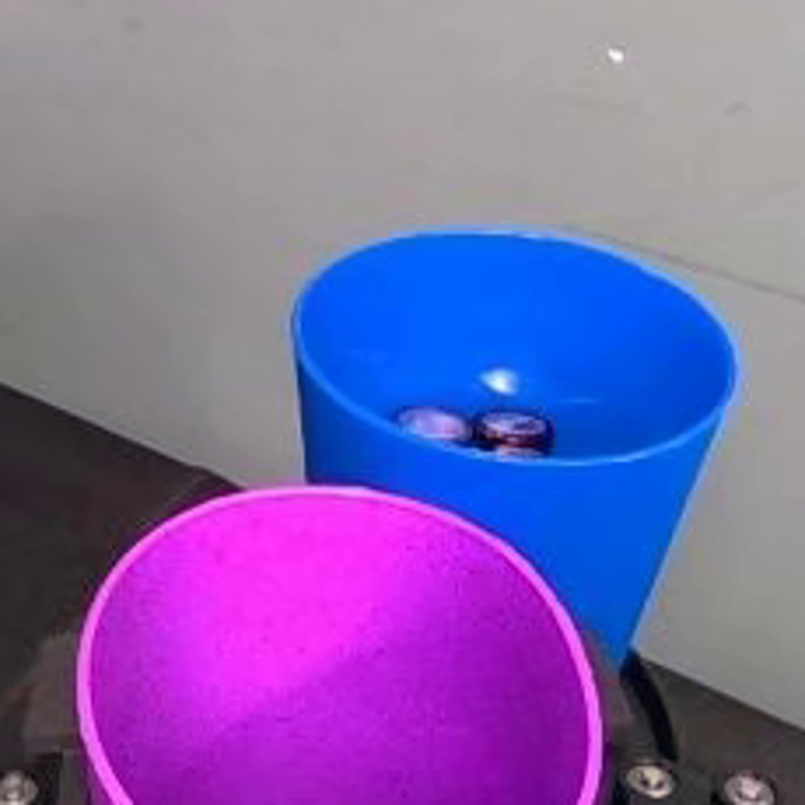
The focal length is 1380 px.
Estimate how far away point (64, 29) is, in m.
0.772
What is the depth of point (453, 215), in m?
0.675
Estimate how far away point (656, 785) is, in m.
0.135
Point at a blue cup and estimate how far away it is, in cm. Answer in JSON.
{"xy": [467, 323], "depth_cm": 23.0}
